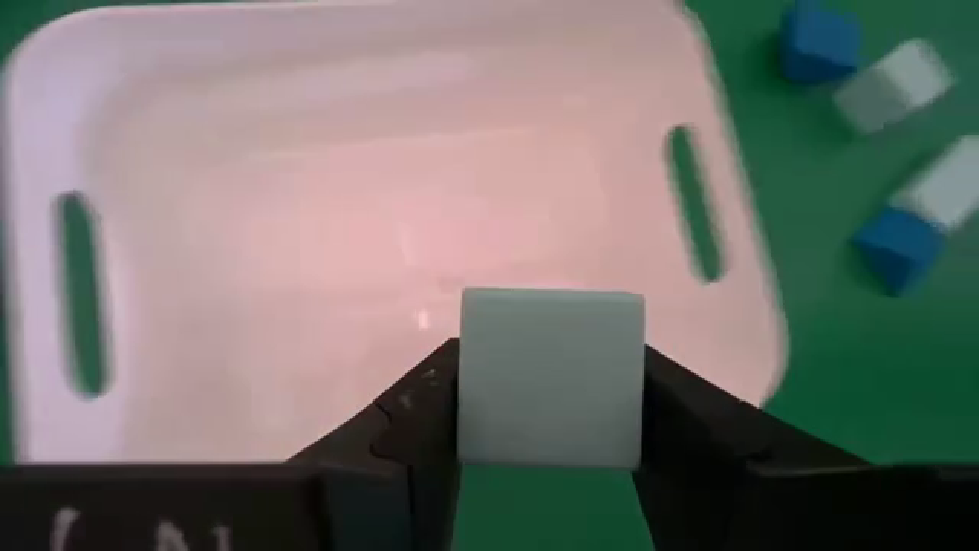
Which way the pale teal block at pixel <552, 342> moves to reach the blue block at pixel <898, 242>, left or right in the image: right.
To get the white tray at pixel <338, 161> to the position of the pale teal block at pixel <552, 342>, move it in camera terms 7.9 cm to the right, 6.3 cm down and 13.3 cm back.
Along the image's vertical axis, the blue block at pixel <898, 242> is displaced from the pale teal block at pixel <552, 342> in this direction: up.
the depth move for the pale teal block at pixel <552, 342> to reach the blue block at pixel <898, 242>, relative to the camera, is farther
